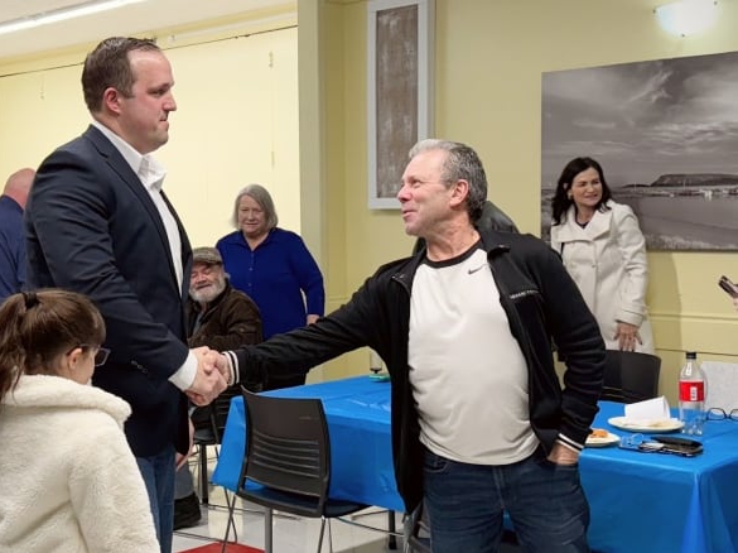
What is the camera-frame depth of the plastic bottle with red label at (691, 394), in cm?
368.8
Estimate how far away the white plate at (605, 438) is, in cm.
328.7
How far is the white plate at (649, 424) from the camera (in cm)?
354.9
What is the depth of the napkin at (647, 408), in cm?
366.0
